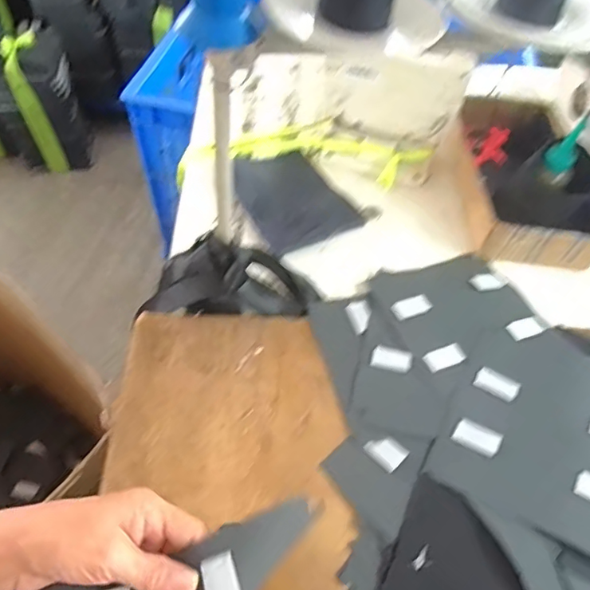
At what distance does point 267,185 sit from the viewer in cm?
67.0

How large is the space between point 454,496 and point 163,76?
3.151ft

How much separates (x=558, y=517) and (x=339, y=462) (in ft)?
0.59

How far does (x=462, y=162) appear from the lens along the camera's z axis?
28.19 inches

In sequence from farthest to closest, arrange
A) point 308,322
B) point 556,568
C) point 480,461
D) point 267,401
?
point 308,322 > point 267,401 > point 480,461 > point 556,568

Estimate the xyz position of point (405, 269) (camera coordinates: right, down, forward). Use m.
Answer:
(0.130, -0.031, 0.608)

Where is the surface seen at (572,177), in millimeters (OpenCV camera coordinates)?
(310, -132, 579)

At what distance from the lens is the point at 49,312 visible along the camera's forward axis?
158.3 centimetres

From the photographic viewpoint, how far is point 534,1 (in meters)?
0.37

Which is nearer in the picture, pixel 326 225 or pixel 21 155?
pixel 326 225

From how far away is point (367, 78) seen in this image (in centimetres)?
63.7

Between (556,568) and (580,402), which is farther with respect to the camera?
(580,402)

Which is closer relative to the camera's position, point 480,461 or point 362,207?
point 480,461

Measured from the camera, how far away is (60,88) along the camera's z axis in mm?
1713

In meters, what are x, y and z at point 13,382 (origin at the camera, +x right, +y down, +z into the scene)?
(-0.700, 0.217, 1.283)

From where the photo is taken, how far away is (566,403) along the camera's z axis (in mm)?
490

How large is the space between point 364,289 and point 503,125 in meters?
0.40

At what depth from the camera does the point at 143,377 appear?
1.634 feet

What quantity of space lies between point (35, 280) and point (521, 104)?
58.05 inches

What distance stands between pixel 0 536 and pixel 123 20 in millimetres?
1729

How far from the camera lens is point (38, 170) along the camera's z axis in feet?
6.26

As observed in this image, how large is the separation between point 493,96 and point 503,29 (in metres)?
0.45

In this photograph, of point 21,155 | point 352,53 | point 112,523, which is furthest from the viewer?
point 21,155
